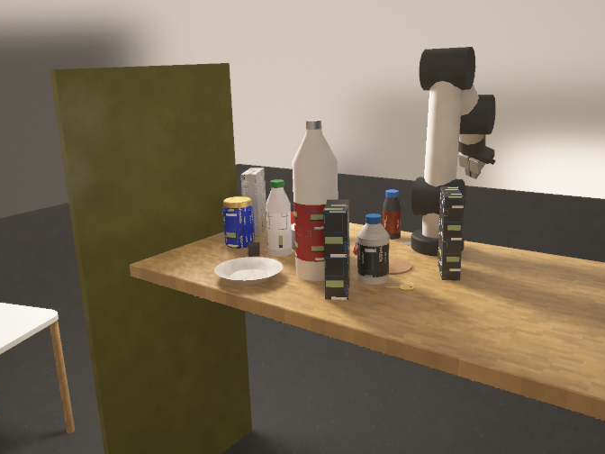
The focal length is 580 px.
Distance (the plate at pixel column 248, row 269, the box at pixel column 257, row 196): 27 centimeters
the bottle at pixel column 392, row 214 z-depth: 139 centimeters
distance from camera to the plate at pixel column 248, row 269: 122 centimeters
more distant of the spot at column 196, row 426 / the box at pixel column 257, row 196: the spot at column 196, row 426
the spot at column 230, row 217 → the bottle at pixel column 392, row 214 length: 38 centimeters
